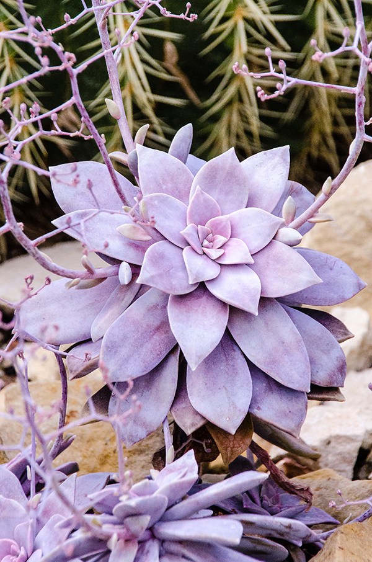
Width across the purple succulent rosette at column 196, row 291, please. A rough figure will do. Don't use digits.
Sixteen centimetres.

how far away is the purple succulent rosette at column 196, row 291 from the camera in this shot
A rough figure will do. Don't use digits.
Thirty-five centimetres.

